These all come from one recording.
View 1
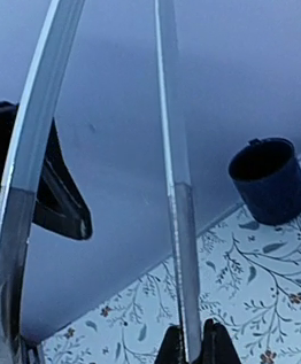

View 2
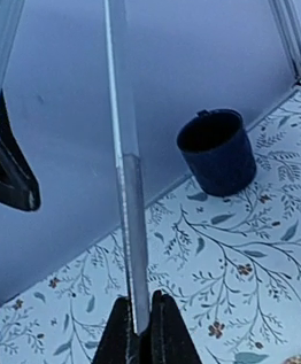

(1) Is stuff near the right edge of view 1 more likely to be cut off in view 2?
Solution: No.
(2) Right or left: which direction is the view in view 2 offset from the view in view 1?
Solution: Right.
